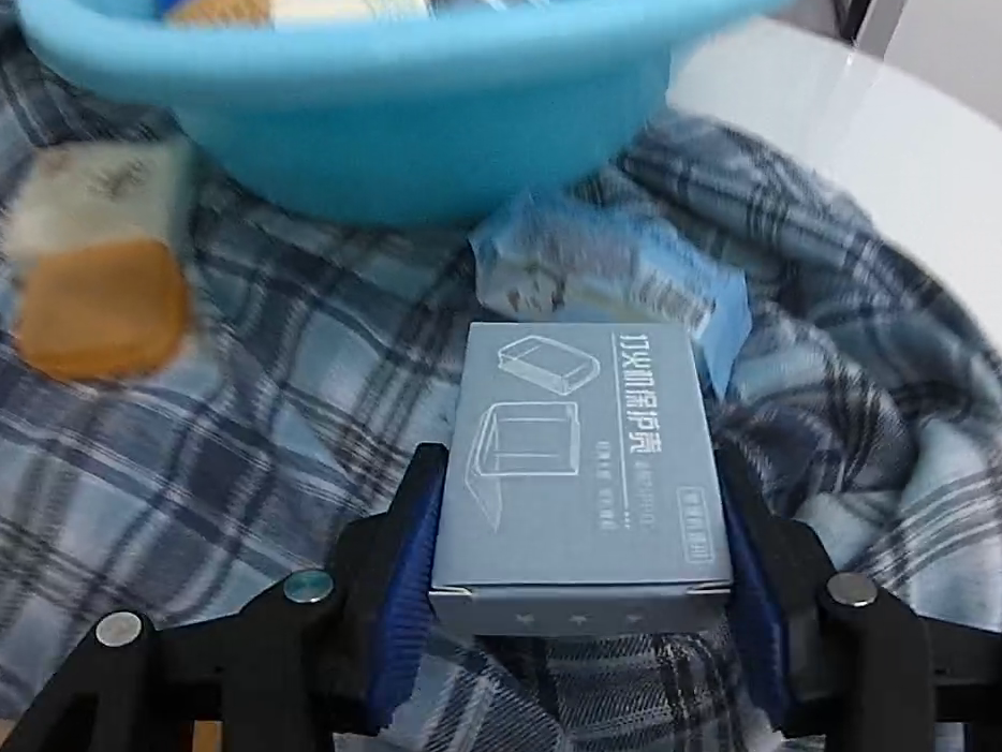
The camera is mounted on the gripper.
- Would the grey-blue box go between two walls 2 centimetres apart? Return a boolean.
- False
